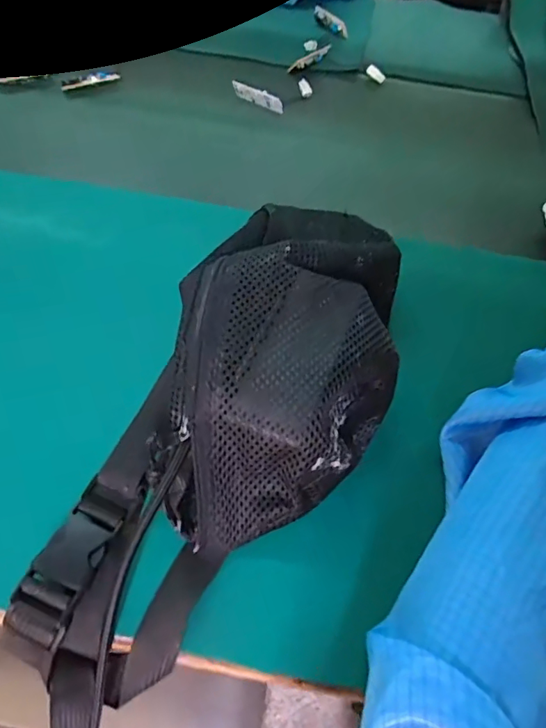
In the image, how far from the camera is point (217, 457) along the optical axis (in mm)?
261

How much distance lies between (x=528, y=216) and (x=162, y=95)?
431mm

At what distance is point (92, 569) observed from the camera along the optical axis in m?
0.25

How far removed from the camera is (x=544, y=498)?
9.61 inches

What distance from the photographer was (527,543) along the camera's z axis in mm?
229

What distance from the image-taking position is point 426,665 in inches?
7.67

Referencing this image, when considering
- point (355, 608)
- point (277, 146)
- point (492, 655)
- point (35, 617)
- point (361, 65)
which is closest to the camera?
point (492, 655)

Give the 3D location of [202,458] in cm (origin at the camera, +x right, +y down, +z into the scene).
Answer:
(-3.8, 5.0, 25.7)

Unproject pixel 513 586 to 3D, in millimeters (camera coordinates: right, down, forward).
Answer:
(106, 98, 215)

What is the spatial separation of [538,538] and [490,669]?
0.217 feet

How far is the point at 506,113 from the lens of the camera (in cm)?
62.8

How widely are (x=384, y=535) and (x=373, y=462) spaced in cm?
4.6

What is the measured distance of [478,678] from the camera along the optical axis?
0.19 m

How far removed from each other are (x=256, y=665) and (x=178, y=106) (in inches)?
22.95

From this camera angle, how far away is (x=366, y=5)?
782 millimetres

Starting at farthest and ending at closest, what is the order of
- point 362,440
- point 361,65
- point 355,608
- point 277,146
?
point 361,65
point 277,146
point 362,440
point 355,608

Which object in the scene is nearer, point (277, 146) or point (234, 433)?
point (234, 433)

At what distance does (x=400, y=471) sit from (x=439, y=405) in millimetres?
55

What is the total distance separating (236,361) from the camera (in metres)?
0.26

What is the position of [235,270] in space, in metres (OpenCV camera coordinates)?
(-0.022, -0.054, 0.286)

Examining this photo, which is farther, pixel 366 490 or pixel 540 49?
pixel 540 49

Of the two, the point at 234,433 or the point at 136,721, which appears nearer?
the point at 234,433

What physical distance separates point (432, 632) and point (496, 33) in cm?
90.0
